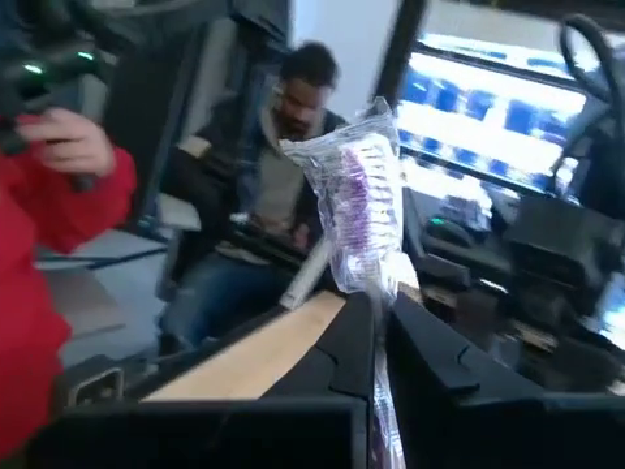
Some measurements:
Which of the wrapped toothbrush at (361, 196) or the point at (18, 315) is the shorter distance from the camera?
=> wrapped toothbrush at (361, 196)
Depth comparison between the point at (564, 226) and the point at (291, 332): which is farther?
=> point at (291, 332)
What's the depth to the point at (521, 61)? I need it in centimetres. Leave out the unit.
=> 279.3
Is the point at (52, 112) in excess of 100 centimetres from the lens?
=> No.
